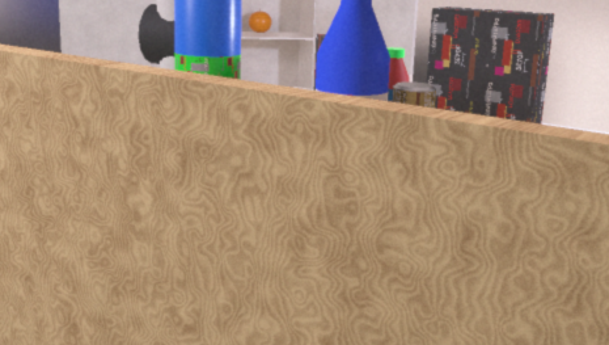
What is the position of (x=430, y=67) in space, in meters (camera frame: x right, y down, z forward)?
(0.173, -0.144, 1.077)

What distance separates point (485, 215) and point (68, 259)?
28.3 centimetres

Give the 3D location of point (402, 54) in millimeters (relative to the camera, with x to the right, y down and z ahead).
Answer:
(154, -185, 1232)

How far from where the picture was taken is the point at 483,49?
1.035m

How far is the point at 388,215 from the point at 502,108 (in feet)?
2.402

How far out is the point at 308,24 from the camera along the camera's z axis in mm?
2805

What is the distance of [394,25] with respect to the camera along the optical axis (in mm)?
2495

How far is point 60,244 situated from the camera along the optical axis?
49.4cm

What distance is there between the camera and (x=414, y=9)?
2.434m

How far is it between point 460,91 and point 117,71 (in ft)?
2.316

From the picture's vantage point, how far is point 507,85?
1.029 m

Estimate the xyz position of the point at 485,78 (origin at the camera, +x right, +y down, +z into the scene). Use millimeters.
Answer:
(240, -125, 1042)

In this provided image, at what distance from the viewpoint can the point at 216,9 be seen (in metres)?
0.993

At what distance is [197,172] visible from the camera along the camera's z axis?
0.413m

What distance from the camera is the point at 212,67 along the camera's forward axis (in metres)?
1.011

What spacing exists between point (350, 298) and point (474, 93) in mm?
732
